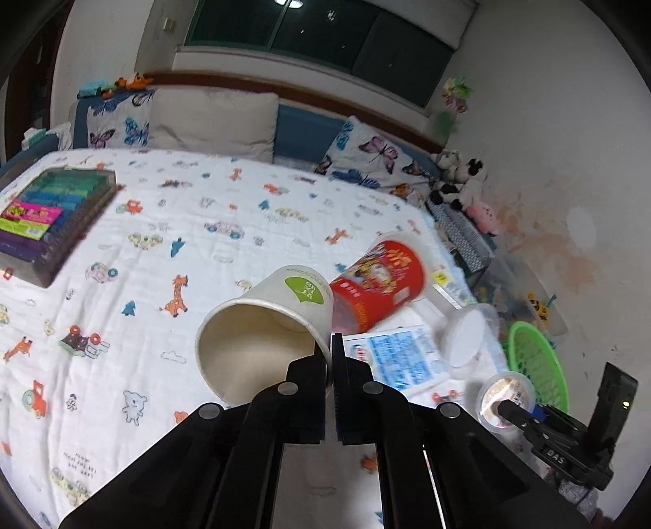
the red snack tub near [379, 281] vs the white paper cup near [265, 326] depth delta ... 8.2 cm
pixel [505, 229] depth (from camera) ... 103.8 cm
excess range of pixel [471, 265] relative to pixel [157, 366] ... 81.8 cm
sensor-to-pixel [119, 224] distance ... 24.3 cm
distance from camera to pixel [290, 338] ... 15.0 cm
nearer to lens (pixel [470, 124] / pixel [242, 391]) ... pixel [242, 391]
